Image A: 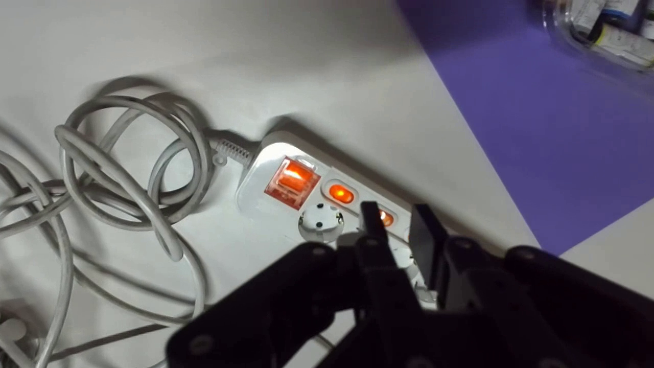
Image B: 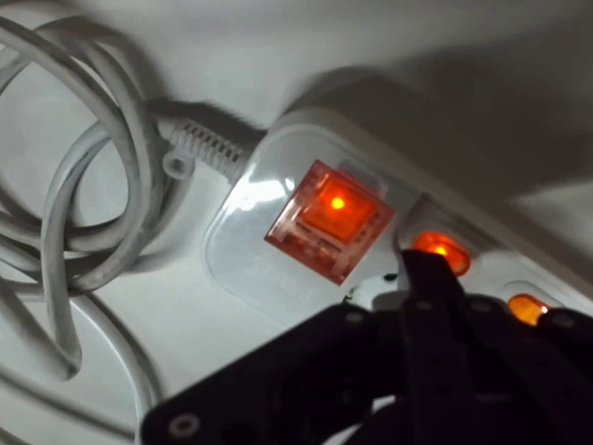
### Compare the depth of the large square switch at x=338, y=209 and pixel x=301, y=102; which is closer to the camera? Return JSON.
{"result": "large square switch at x=338, y=209"}

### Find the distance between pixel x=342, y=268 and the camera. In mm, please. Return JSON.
{"result_mm": 176}

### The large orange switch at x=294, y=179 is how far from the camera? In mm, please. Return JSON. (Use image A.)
{"result_mm": 293}

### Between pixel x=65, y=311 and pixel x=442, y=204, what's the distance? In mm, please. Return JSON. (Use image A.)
{"result_mm": 343}

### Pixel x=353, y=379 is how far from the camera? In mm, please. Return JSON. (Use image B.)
{"result_mm": 121}

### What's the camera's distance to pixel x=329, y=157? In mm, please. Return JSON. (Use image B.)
{"result_mm": 161}

